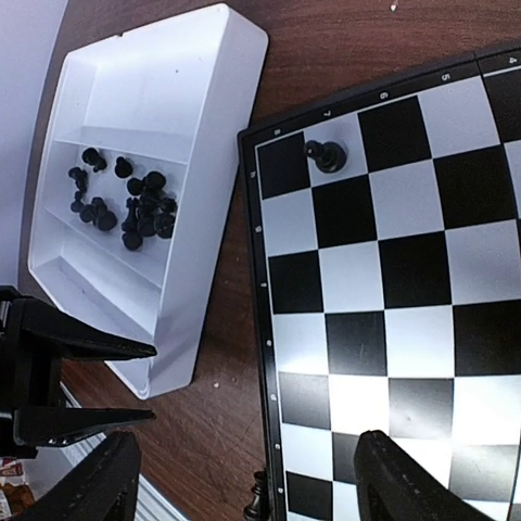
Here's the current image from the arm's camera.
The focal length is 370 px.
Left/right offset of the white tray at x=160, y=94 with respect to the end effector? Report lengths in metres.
0.072 metres to the left.
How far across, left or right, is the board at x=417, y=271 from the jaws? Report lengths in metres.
0.074 metres to the right.
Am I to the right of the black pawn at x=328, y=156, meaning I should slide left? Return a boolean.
False
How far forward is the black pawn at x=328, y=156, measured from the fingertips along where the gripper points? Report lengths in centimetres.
10.9 centimetres.
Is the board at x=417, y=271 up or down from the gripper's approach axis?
Up.
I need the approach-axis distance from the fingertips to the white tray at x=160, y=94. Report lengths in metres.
0.258 metres.
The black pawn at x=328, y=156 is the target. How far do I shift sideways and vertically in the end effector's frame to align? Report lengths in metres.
0.039 metres to the right and 0.064 metres up.
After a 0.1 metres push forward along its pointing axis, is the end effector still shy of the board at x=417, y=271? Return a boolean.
False
